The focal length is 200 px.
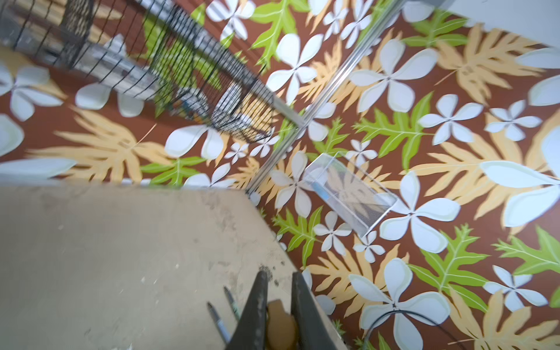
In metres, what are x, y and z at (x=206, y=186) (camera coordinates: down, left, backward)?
(0.047, 0.276, -0.744)

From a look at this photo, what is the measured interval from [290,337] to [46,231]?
47.7 cm

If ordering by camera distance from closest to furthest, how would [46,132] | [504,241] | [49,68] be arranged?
[49,68], [46,132], [504,241]

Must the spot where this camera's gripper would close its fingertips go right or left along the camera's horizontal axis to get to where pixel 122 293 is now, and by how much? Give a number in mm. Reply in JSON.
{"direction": "left", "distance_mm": 271}

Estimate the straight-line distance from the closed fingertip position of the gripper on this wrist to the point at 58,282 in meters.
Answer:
0.405

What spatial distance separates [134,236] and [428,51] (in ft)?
3.184

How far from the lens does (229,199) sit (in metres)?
0.762

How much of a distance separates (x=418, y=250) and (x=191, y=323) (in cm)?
63.9

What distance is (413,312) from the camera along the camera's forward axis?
593 mm

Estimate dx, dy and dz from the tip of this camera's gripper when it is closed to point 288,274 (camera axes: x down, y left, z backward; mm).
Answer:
(277, -35, -586)

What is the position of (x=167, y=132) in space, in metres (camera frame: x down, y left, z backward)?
(-0.098, 0.287, -0.505)

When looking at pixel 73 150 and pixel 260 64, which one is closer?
pixel 73 150

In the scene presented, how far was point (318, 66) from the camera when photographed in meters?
0.684

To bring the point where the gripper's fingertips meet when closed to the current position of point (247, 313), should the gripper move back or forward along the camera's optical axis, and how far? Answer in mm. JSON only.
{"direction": "back", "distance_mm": 26}

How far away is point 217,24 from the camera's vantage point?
15.83 inches

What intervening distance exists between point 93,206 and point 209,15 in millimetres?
435

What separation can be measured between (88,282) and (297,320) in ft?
1.384

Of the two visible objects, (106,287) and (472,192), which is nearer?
(106,287)

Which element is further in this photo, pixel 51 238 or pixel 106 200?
pixel 106 200

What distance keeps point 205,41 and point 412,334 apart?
90.7 centimetres

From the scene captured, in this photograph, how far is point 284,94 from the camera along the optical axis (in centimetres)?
67.0

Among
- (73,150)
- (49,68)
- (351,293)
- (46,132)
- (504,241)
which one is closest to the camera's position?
(49,68)

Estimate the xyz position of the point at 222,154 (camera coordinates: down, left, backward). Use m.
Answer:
(-0.061, 0.197, -0.691)

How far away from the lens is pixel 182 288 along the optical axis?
412 mm

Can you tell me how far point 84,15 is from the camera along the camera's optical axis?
0.288 metres

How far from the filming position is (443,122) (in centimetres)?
59.9

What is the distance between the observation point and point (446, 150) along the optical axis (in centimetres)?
58.9
